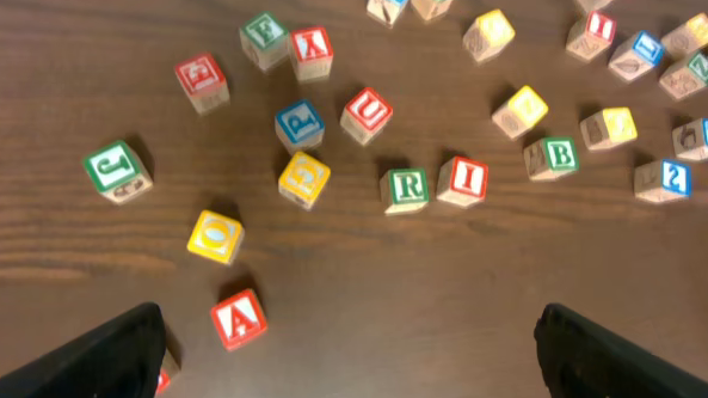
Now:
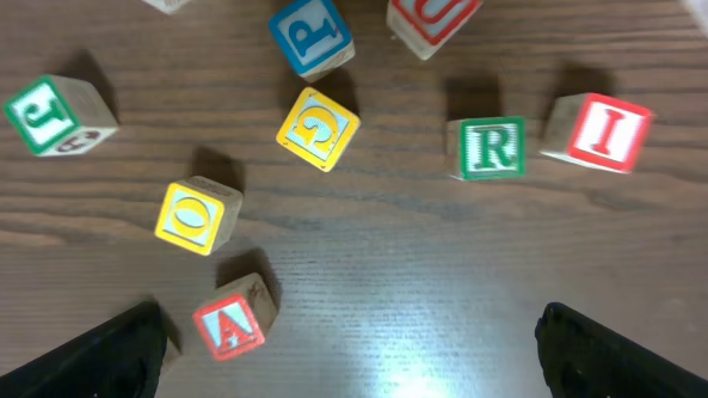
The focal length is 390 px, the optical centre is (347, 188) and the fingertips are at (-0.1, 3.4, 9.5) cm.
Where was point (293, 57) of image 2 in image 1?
[289, 135]
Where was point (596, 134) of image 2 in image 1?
[463, 178]
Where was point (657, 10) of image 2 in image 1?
[482, 123]
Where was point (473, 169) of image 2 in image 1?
[399, 198]
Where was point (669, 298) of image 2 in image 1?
[527, 286]
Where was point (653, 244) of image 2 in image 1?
[511, 254]
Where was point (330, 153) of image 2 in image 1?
[312, 190]
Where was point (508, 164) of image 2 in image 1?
[418, 195]
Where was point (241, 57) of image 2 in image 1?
[247, 141]
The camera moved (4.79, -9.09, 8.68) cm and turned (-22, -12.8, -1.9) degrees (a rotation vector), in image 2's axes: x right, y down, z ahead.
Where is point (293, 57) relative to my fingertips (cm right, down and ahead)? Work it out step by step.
Same point in image 1: (289, 135)
Lens distortion: small
With the camera's turn undone = (289, 135) rotated by (22, 12.8, 1.9) degrees = (381, -35)
Parallax in y = -35 − 57 = -92 px
Pixels from centre = -35 − 188 = -223 px
Depth = (focal length × move down − pixels from centre × move ahead) ÷ parallax = (390 × (-9.09) − (-223) × 8.68) ÷ (-92) = (-3545.1 − (-1935.64)) ÷ (-92) = -1609.46 ÷ (-92) = 17.5 cm
Right of the camera = (x − centre x) × depth ÷ focal length = (293 − 347) × 17.5 ÷ 390 = -2.4 cm
Down from the camera = (y − centre y) × depth ÷ focal length = (57 − 188) × 17.5 ÷ 390 = -5.9 cm
From the fingertips = (right, down, depth) − fingertips = (-2.4, -5.9, 17.5) − (-0.1, 3.4, 9.5) = (-2.3, -9.3, 8.0) cm
If I closed now, would that point be between the fingertips? no
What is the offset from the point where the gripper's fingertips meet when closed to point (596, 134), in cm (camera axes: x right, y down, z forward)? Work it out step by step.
Same point in image 1: (463, 178)
Lens distortion: small
With the camera's turn undone = (463, 178) rotated by (22, 12.8, 1.9) degrees = (587, 15)
Parallax in y = 15 − 134 = -119 px
Pixels from centre = 15 − 188 = -173 px
Depth = (focal length × move down − pixels from centre × move ahead) ÷ parallax = (390 × (-9.09) − (-173) × 8.68) ÷ (-119) = (-3545.1 − (-1501.64)) ÷ (-119) = -2043.46 ÷ (-119) = 17.2 cm
Right of the camera = (x − centre x) × depth ÷ focal length = (596 − 347) × 17.2 ÷ 390 = 11.0 cm
Down from the camera = (y − centre y) × depth ÷ focal length = (134 − 188) × 17.2 ÷ 390 = -2.4 cm
From the fingertips = (right, down, depth) − fingertips = (11.0, -2.4, 17.2) − (-0.1, 3.4, 9.5) = (11.1, -5.8, 7.7) cm
If I closed now, would that point be between the fingertips? no
